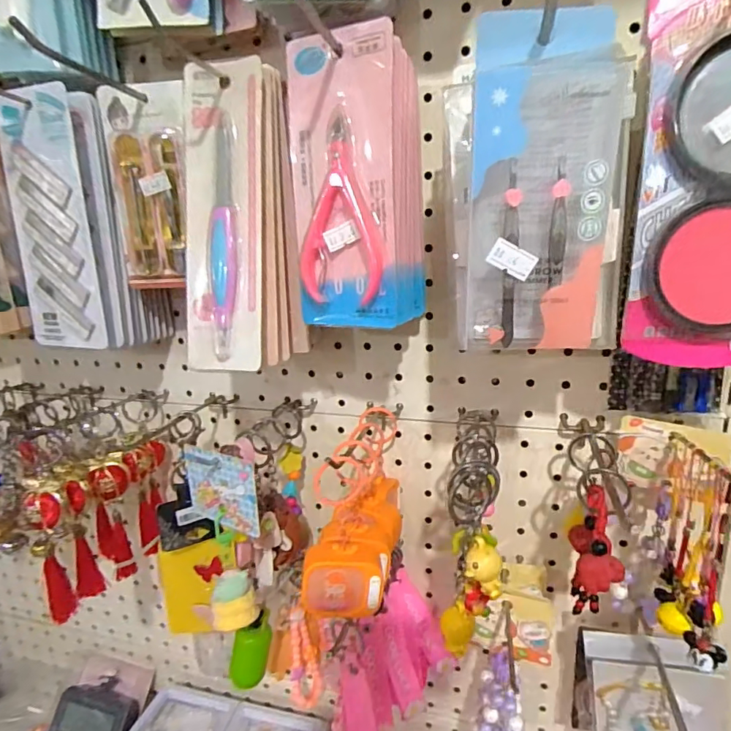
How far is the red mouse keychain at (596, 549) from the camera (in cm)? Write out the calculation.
Edge pixels: (591, 483), (596, 613)
Physical size ≈ 8.2 cm
Size in the image = sqrt((596 - 591)^2 + (613 - 483)^2) = 130 px
Focal length ≈ 490 px
Depth = focal length * physical size / size in the image = 490 * 8.2 / 130 = 30.9 cm
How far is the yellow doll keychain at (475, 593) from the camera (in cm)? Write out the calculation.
Edge pixels: (495, 539), (451, 655)
Physical size ≈ 7.0 cm
Size in the image = sqrt((495 - 451)^2 + (655 - 539)^2) = 124 px
Depth = focal length * physical size / size in the image = 490 * 7.0 / 124 = 27.7 cm
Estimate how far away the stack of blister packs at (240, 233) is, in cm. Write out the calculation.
Edge pixels: (234, 59), (250, 372)
Physical size ≈ 19.6 cm
Size in the image = sqrt((250 - 234)^2 + (372 - 59)^2) = 313 px
Depth = focal length * physical size / size in the image = 490 * 19.6 / 313 = 30.7 cm
